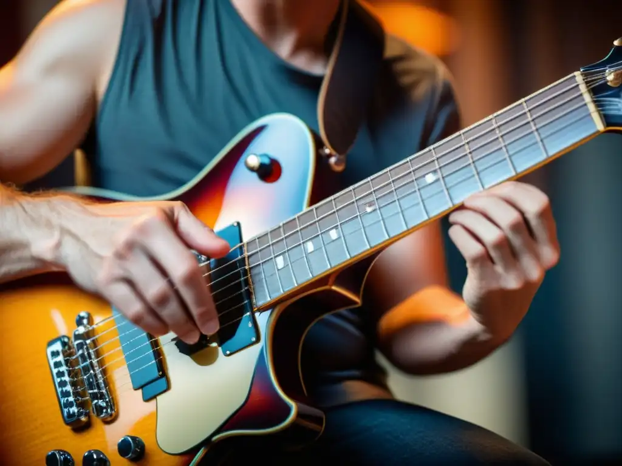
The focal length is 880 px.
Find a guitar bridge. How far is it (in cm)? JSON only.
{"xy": [79, 376], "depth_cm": 94.9}
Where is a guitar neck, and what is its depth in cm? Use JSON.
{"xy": [419, 189], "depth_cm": 84.0}
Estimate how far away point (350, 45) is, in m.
1.076
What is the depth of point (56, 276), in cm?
98.5
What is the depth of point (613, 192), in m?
1.082
